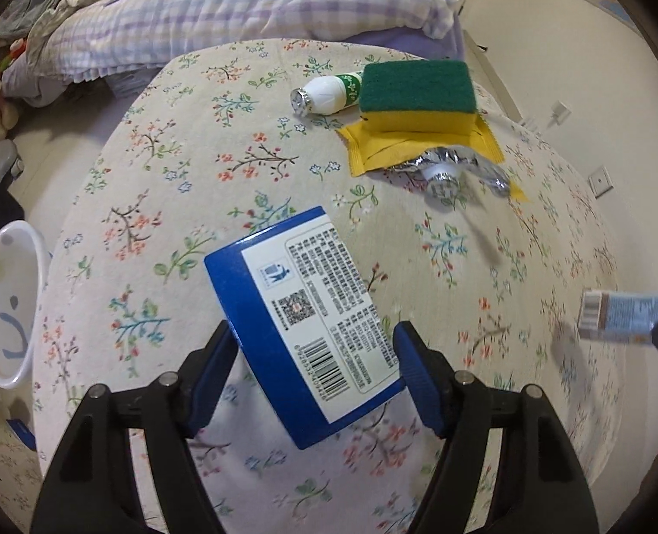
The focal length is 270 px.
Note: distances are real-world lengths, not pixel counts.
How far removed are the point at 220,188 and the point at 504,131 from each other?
0.347 meters

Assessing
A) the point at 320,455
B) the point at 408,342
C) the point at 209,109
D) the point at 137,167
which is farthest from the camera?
the point at 209,109

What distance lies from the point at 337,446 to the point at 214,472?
0.240 feet

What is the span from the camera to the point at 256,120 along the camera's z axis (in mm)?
194

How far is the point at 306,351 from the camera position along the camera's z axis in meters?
0.098

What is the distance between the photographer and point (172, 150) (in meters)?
0.173

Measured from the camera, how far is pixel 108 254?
138 millimetres

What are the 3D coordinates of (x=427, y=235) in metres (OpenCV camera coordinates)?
(0.072, -0.023, 0.183)

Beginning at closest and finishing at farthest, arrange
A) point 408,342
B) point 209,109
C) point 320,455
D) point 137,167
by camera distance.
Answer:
point 408,342, point 320,455, point 137,167, point 209,109

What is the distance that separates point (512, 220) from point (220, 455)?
299mm

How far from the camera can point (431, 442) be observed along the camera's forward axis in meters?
0.134

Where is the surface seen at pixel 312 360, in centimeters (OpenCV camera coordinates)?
(-0.6, 3.6, 9.8)

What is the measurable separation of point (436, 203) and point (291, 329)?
0.158m

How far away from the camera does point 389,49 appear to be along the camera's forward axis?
0.777ft

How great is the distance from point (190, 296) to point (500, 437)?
0.241m

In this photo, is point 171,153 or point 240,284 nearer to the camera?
point 240,284

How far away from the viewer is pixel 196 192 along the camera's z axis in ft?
0.537

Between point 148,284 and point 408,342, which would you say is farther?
point 148,284

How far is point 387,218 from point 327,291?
97 millimetres

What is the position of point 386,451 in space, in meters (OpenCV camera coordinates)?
(0.036, 0.111, 0.129)

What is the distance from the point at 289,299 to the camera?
0.101 m

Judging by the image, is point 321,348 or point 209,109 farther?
point 209,109

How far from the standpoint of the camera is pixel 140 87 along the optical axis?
56.2cm
